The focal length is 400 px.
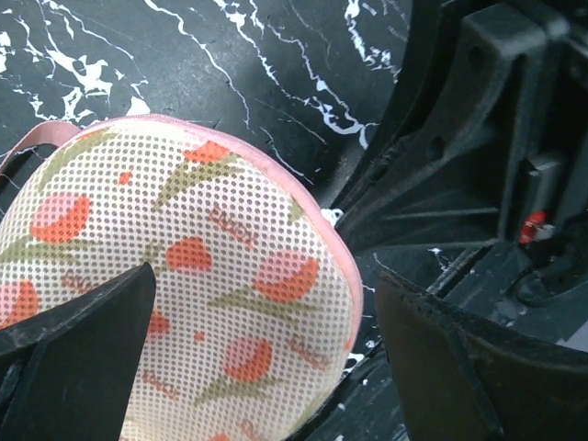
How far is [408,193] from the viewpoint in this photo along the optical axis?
0.552ft

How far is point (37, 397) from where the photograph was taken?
0.072m

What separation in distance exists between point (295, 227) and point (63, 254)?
0.101m

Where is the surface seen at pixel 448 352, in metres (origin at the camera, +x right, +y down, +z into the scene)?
(0.033, 0.029, 0.088)

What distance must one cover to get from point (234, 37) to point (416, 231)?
0.548 feet

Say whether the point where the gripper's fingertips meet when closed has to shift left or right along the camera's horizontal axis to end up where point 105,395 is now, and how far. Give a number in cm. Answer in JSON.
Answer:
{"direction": "left", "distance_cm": 3.8}

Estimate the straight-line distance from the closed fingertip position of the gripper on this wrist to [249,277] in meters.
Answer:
0.024

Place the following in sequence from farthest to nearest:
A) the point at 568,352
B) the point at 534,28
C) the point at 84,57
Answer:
the point at 84,57 > the point at 534,28 > the point at 568,352

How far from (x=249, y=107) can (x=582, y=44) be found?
0.614 feet

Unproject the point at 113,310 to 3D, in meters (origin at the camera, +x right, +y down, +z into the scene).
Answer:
(-0.051, 0.025, 0.108)

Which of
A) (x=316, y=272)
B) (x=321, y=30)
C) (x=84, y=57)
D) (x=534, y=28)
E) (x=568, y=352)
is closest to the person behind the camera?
(x=568, y=352)

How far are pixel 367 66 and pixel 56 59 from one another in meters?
0.199

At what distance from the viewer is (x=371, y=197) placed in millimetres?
169

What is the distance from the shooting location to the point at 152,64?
23.9 centimetres

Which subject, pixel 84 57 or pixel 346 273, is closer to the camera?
pixel 346 273

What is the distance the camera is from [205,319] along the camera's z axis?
0.179 m

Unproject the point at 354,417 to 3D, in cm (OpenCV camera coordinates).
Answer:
(4.8, 15.8, 31.9)

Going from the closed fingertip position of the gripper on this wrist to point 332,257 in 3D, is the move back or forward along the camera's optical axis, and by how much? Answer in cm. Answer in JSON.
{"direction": "forward", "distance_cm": 2.2}

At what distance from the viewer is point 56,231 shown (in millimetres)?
164

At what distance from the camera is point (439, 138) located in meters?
0.142

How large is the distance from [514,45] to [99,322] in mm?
131

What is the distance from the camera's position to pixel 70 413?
0.084 metres

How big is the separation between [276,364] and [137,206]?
0.307ft

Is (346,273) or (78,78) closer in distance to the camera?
(346,273)

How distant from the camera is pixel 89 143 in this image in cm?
16.9

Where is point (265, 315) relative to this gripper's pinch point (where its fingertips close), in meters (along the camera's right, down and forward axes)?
(-0.001, 0.022, 0.026)

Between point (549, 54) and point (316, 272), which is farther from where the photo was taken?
point (316, 272)
